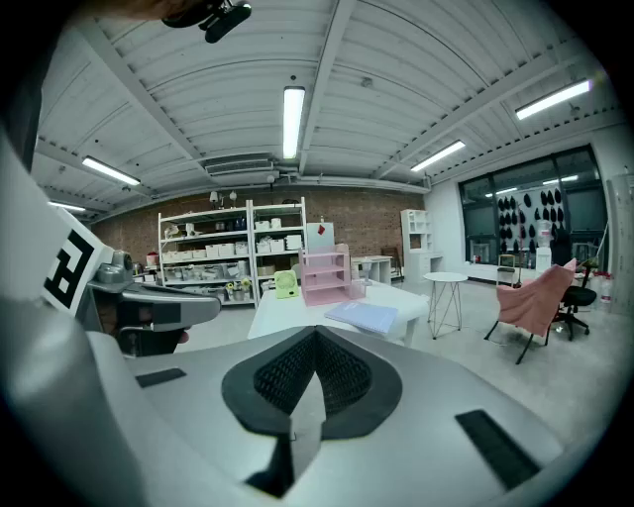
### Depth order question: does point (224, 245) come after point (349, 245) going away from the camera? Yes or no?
No

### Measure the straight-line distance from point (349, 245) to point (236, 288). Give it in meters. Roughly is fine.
Straight line: 2.6 m.

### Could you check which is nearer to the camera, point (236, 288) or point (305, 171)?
Point (236, 288) is nearer the lens.

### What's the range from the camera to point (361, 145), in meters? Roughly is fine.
Point (361, 145) sits about 2.3 m away.

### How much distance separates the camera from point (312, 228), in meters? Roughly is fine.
Looks like 2.7 m.

